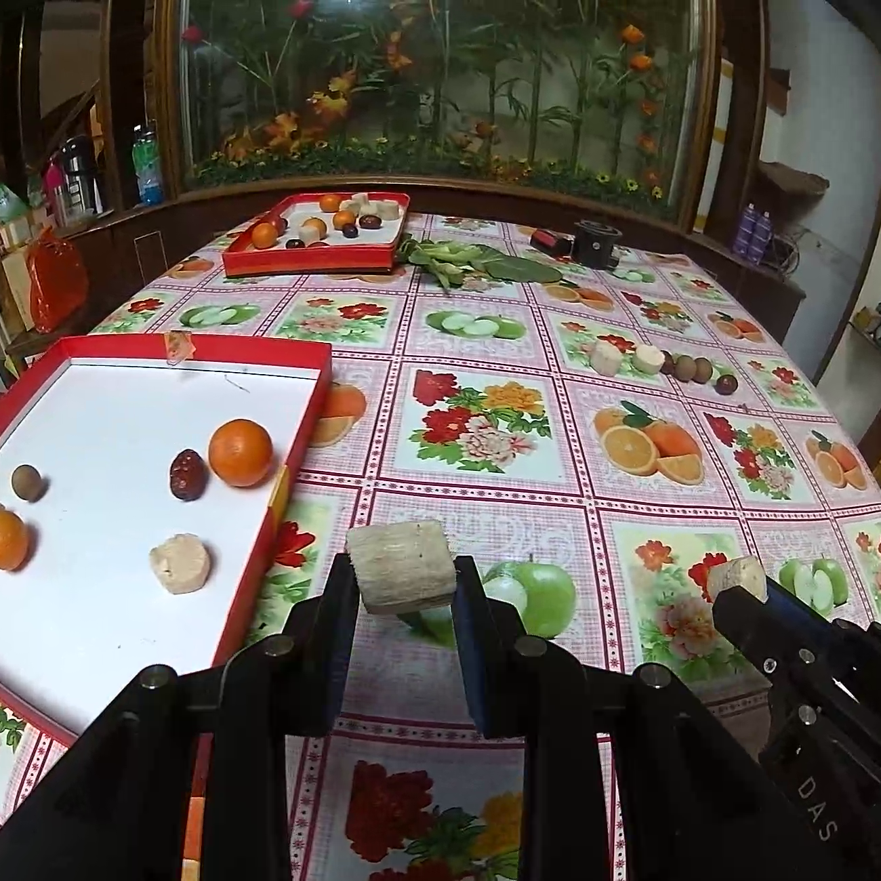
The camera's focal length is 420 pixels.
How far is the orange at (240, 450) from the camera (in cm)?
21.0
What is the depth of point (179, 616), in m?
0.154
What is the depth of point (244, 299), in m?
0.380
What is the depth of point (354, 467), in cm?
22.8
